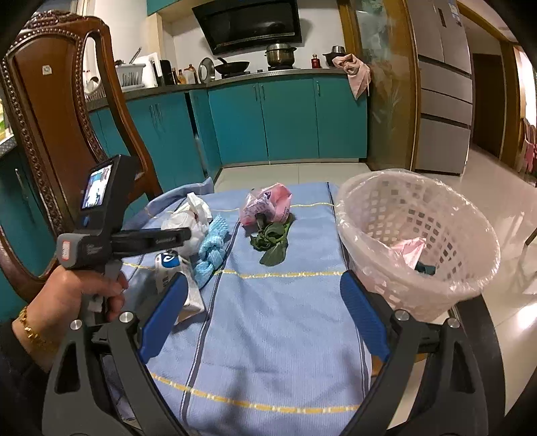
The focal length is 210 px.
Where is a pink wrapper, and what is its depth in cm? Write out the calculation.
Position in the image: (273, 200)
Edge pixels: (244, 205), (290, 201)
Size in pixels = √((290 − 244)² + (205 − 201)²) = 46 px
True size ≈ 7.1 cm
Depth = focal length × true size / size in pixels = 210 × 7.1 / 46 = 32.4 cm
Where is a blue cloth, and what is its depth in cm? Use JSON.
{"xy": [275, 358], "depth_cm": 15.9}
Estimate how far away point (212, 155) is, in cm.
155.0
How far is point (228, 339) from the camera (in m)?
0.184
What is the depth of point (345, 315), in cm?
18.6
